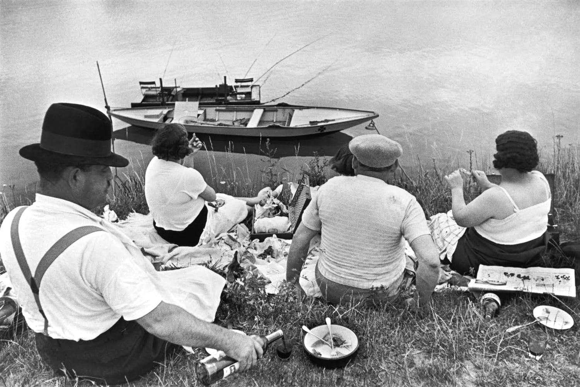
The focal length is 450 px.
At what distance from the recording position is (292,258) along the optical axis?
128 inches

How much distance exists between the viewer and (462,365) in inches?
99.2

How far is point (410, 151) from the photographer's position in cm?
1302

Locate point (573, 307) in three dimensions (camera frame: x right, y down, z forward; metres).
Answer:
(1.88, 0.76, 2.97)

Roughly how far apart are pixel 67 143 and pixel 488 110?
51.7ft

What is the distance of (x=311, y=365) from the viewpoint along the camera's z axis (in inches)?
101

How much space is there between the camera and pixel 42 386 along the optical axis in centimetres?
242

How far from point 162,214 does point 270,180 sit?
241cm

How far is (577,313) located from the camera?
2.88 m

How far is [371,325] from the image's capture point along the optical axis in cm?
281

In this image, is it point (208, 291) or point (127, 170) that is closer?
point (208, 291)

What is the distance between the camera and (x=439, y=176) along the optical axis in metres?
6.50

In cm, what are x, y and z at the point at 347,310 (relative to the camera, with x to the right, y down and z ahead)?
(37, 76, 290)

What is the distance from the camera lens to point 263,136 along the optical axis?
13.1 meters

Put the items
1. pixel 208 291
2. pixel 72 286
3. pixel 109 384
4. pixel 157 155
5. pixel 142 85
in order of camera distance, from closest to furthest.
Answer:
1. pixel 72 286
2. pixel 109 384
3. pixel 208 291
4. pixel 157 155
5. pixel 142 85

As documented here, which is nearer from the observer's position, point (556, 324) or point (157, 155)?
point (556, 324)

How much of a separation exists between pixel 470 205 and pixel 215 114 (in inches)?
458

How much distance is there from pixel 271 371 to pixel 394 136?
12735 millimetres

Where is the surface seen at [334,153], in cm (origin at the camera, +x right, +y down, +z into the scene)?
(135, -123, 1370)

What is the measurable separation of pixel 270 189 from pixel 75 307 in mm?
3834

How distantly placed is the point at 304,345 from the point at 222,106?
1251 centimetres

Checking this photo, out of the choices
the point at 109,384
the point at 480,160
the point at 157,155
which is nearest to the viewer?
the point at 109,384

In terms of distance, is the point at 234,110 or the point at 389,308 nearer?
the point at 389,308
